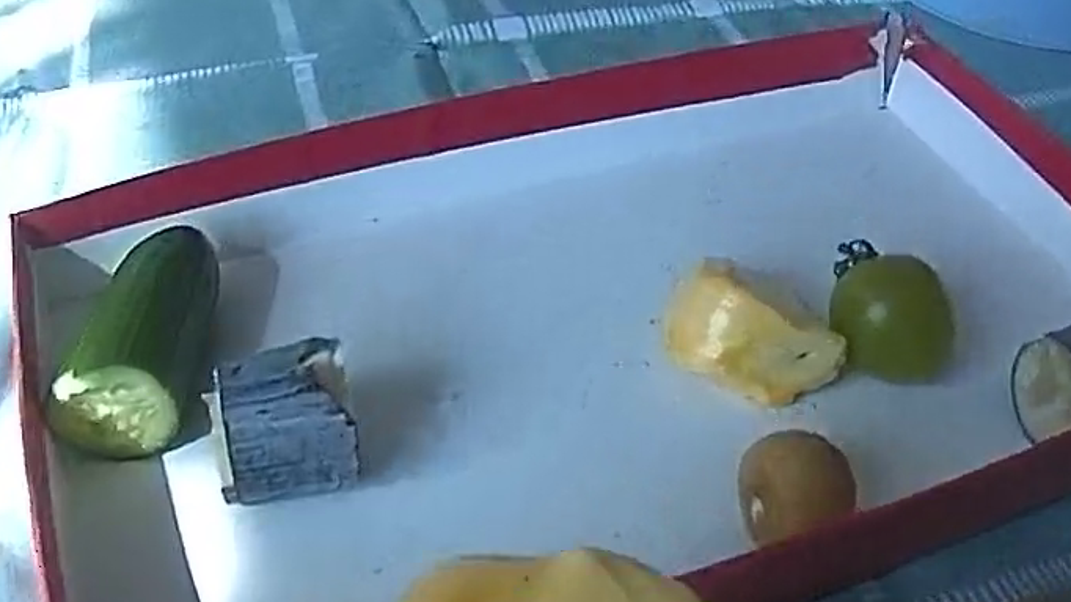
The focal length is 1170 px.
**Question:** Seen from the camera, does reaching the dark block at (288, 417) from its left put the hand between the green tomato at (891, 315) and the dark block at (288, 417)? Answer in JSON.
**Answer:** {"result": "no"}

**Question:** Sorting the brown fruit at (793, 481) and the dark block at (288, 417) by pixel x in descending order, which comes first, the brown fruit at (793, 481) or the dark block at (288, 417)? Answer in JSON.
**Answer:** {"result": "the brown fruit"}

